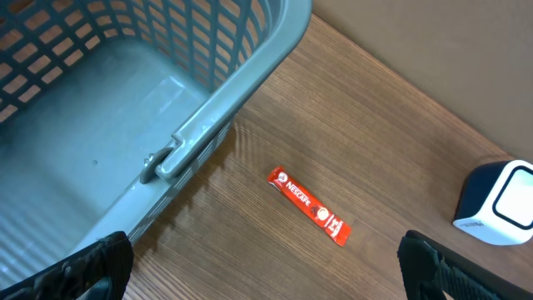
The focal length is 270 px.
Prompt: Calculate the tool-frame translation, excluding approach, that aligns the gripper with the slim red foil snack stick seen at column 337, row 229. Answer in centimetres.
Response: In the tool frame, pointing the fingers straight at the slim red foil snack stick seen at column 337, row 229 calls for a shift of 11.0 cm to the right and 22.3 cm down.

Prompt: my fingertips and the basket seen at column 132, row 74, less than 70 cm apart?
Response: Yes.

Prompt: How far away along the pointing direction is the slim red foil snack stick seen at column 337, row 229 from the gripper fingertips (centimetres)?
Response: The slim red foil snack stick seen at column 337, row 229 is 25.3 cm ahead.

